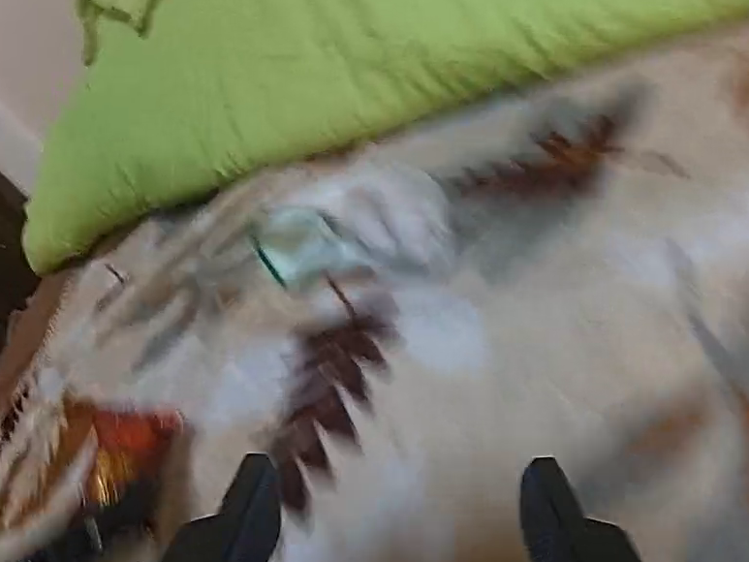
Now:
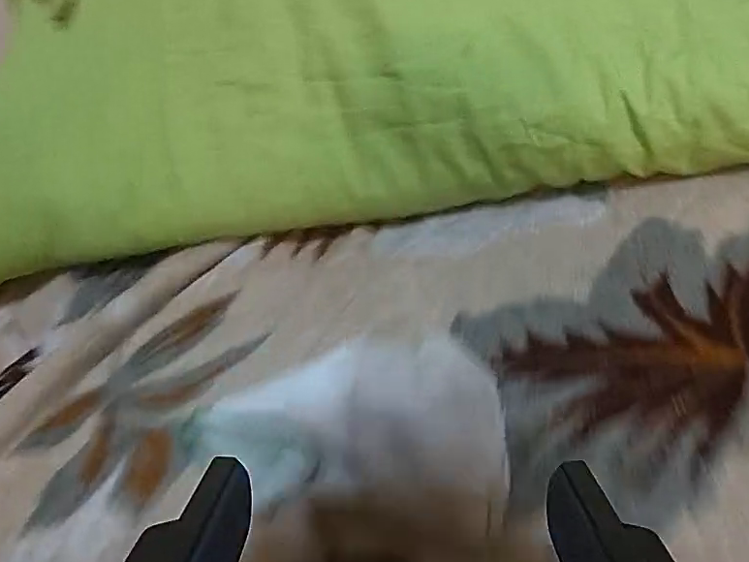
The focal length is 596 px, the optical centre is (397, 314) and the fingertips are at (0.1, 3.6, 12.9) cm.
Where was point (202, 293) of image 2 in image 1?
[260, 197]
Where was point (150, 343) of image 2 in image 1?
[224, 236]
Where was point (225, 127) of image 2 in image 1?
[269, 86]
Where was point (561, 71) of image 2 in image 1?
[481, 17]
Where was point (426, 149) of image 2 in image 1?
[403, 80]
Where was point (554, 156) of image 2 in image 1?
[481, 69]
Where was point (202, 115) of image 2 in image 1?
[252, 81]
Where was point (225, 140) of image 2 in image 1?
[270, 95]
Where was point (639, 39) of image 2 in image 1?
out of view
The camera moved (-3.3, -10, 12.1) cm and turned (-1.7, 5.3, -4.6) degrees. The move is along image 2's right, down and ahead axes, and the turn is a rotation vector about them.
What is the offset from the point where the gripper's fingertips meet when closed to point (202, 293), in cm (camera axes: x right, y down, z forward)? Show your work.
In image 1: (260, 197)
Lens distortion: small
With the camera's turn undone = (260, 197) rotated by (1.7, -5.3, 4.6) degrees = (210, 162)
Shift in y = 162 - 293 = -131 px
Pixels from centre = 162 - 314 = -152 px
Depth = (focal length × move down - pixels from centre × move ahead) / shift = (596 × (-10) - (-152) × 12.1) / (-131) = (-5960 - (-1839.2)) / (-131) = -4120.8 / (-131) = 31.5 cm
Right of the camera ≈ -10.8 cm
Down from the camera ≈ -1.2 cm
From the fingertips = (right, down, depth) - fingertips = (-10.8, -1.2, 31.5) - (0.1, 3.6, 12.9) = (-10.9, -4.8, 18.6) cm
Is that point where the fingertips would close? no
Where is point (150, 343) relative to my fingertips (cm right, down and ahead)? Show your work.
In image 1: (224, 236)
Lens distortion: large, but it has little effect on this depth
With the camera's turn undone = (224, 236) rotated by (1.7, -5.3, 4.6) degrees = (169, 199)
Shift in y = 199 - 343 = -144 px
Pixels from centre = 199 - 314 = -115 px
Depth = (focal length × move down - pixels from centre × move ahead) / shift = (596 × (-10) - (-115) × 12.1) / (-144) = (-5960 - (-1391.5)) / (-144) = -4568.5 / (-144) = 31.7 cm
Right of the camera ≈ -14.0 cm
Down from the camera ≈ 1.6 cm
From the fingertips = (right, down, depth) - fingertips = (-14.0, 1.6, 31.7) - (0.1, 3.6, 12.9) = (-14.1, -2.0, 18.8) cm
Is that point where the fingertips would close? no
